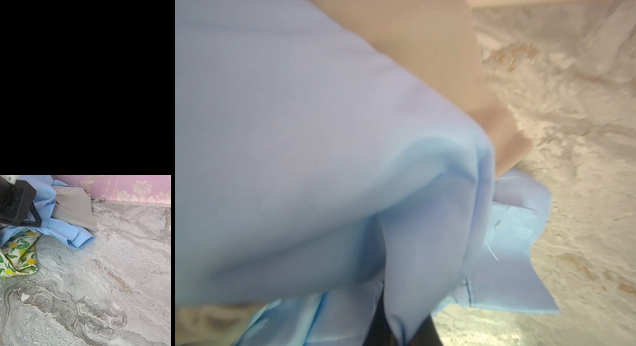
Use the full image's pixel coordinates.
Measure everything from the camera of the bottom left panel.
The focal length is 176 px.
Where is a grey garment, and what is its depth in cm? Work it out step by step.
Pixel: (74, 208)
Opposite edges: (54, 207), (91, 209)
Size in the image = sqrt((91 - 54)^2 + (209 - 207)^2) = 37 px
Actual size ≈ 9.5 cm
Distance = focal length * actual size / size in the image = 176 * 9.5 / 37 = 45.2 cm
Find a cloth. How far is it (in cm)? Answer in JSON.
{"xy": [64, 231], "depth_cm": 41.1}
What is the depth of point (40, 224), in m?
0.39
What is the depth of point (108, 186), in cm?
50.1
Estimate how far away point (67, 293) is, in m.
0.36
